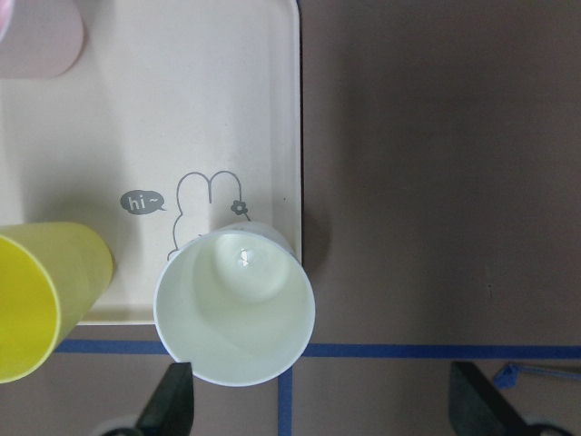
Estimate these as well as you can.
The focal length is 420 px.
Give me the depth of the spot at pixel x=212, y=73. About 25.9 centimetres.
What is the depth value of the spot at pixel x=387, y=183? About 27.3 centimetres.
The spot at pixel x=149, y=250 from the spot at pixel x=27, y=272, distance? About 7.3 centimetres.
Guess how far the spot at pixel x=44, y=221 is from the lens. About 27.6 centimetres.
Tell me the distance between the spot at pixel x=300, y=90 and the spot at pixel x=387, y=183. About 8.1 centimetres.
